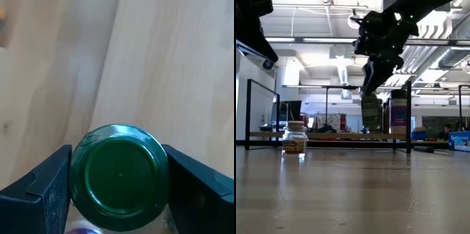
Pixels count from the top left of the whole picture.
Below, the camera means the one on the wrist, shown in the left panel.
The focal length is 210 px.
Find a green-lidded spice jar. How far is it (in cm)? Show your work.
Pixel: (119, 177)
Endpoints: (69, 178), (168, 178)
Size in the image = 168 − 69 = 99 px
Actual size ≈ 4.1 cm
Distance = focal length × actual size ÷ size in the image = 210 × 4.1 ÷ 99 = 8.7 cm
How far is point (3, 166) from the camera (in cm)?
23.2
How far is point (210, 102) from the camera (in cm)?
22.3
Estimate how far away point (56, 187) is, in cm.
7.1
